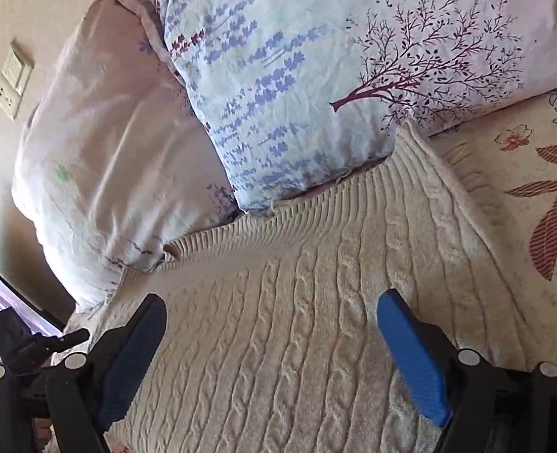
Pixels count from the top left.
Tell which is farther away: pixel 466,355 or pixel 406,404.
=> pixel 406,404
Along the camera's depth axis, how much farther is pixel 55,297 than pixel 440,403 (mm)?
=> 864 millimeters
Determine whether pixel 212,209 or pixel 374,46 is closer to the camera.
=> pixel 374,46
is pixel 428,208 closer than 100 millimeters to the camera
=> nope
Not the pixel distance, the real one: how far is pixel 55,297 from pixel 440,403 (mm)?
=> 1247 millimeters
